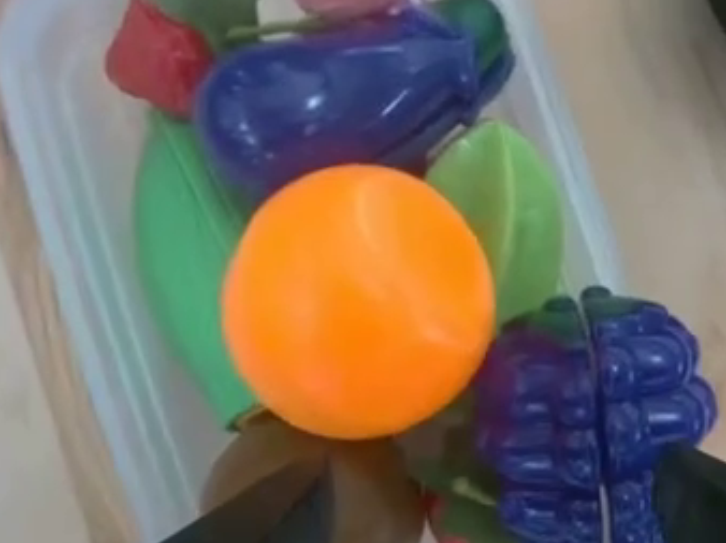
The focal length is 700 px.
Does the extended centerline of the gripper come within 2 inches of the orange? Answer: Yep.
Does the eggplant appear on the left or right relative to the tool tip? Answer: left
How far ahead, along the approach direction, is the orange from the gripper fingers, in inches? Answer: 0.7
